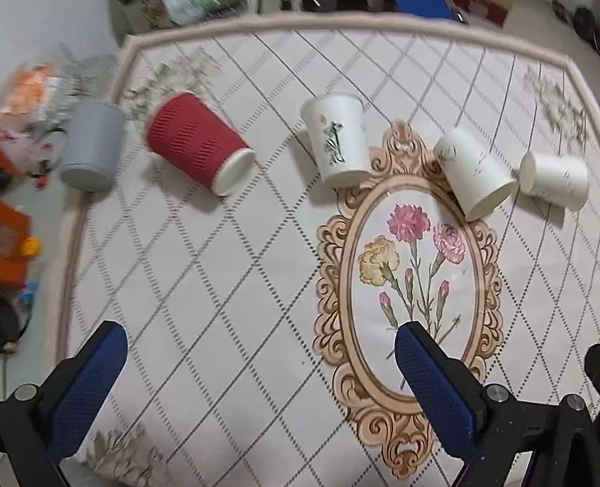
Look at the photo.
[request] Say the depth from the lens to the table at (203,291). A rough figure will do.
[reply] ~13 inches
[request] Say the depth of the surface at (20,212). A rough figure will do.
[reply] ~14 inches
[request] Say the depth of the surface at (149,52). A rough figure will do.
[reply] ~18 inches
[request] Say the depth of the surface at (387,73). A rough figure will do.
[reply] ~16 inches
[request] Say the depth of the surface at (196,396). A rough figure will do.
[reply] ~12 inches
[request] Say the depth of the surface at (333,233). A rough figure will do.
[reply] ~14 inches
